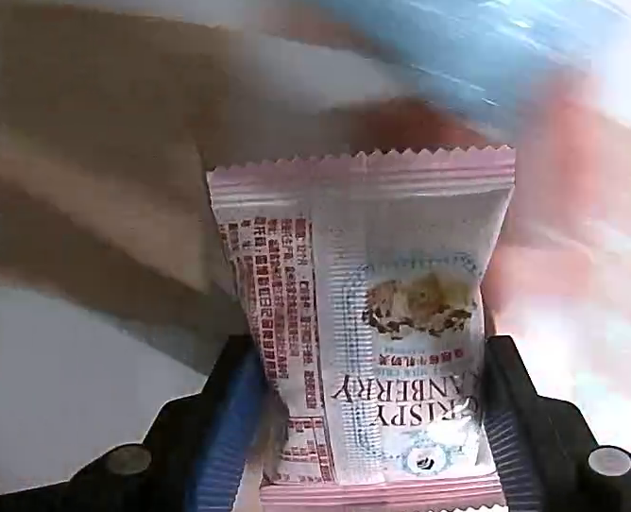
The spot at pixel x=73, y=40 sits 11.2 centimeters from the camera.
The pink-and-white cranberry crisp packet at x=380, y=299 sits 10.0 centimeters from the camera.
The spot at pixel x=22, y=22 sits 11.1 centimeters from the camera.
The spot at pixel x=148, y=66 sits 11.4 centimeters from the camera.
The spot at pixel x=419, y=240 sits 9.5 centimeters from the camera.
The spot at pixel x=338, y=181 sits 9.2 centimeters from the camera.
